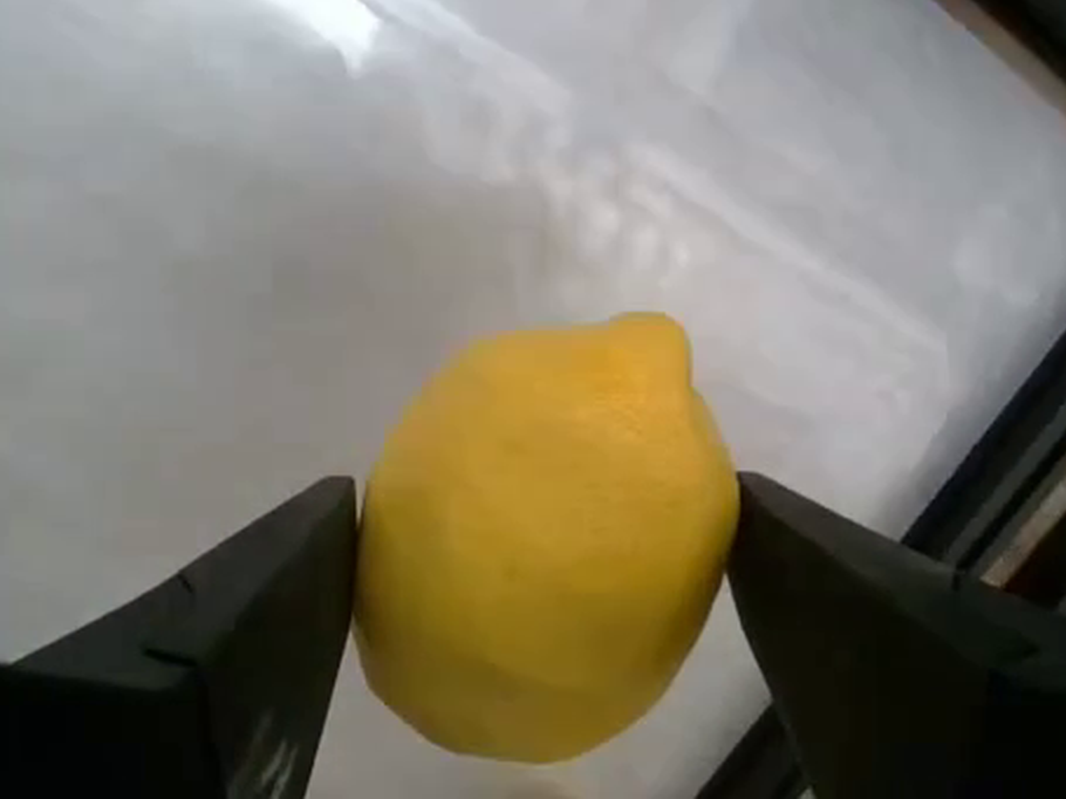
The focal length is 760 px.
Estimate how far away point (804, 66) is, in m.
0.206
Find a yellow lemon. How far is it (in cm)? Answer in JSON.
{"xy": [547, 533], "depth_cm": 8.8}
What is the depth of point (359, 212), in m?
0.200
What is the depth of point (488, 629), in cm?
8.9
